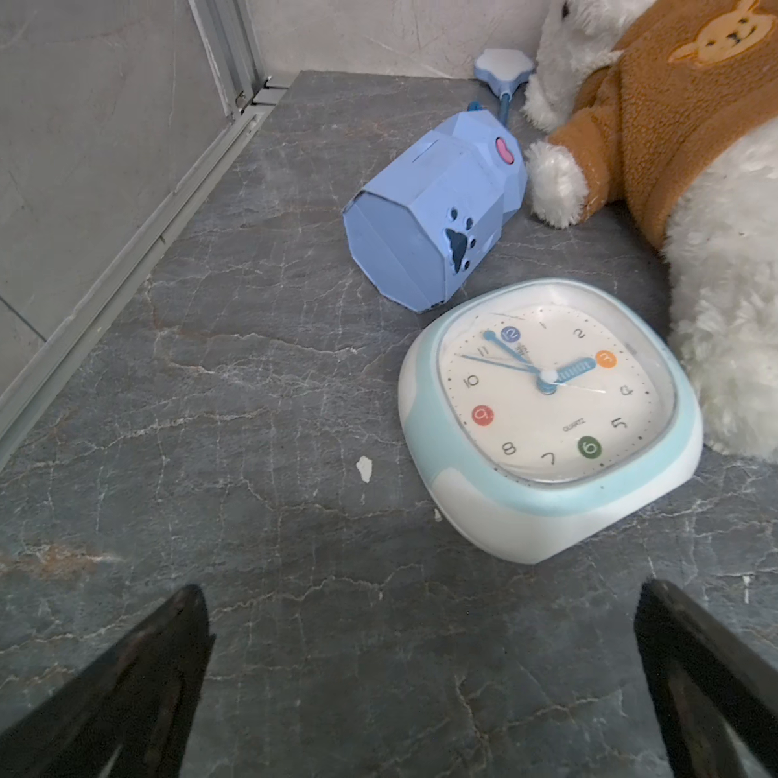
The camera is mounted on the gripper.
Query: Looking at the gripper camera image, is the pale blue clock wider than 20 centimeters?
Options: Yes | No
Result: No
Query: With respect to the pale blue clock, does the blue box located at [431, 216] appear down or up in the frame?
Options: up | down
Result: up
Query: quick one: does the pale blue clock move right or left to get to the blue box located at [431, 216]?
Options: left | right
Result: left
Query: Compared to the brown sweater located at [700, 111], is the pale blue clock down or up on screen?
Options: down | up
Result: down
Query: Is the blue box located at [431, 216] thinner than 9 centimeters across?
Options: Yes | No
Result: Yes
